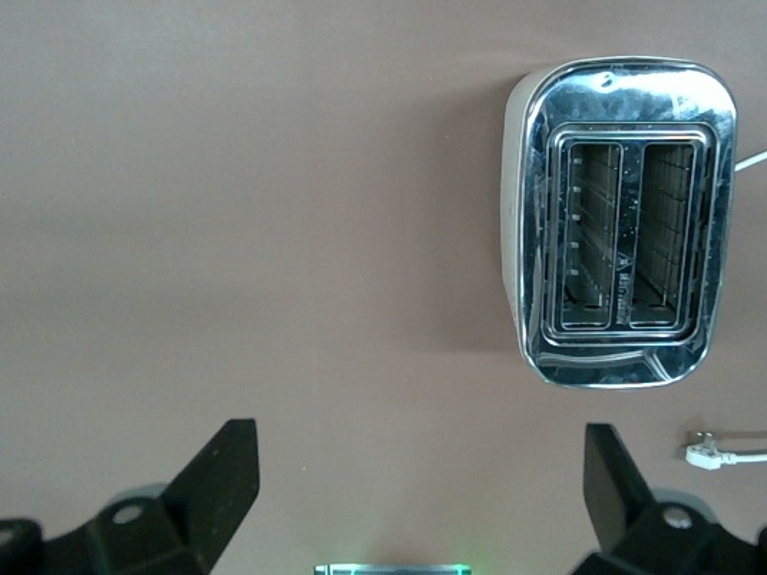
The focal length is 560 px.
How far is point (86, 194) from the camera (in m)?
0.56
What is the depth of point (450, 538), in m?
0.68
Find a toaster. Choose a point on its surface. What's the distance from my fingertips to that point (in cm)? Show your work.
Where the fingertips would meet: at (426, 435), depth ≈ 16.4 cm
Toaster: at (620, 245), depth ≈ 40.7 cm
Ahead = object depth - fingertip depth = 40.7 - 16.4 = 24.3 cm
Right of the fingertips ≈ 12.6 cm
Down from the fingertips ≈ -5.0 cm
Total distance = √(ahead² + right² + down²) = √(24.3² + 12.6² + (-5.0)²) = 27.8 cm
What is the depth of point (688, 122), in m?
0.38
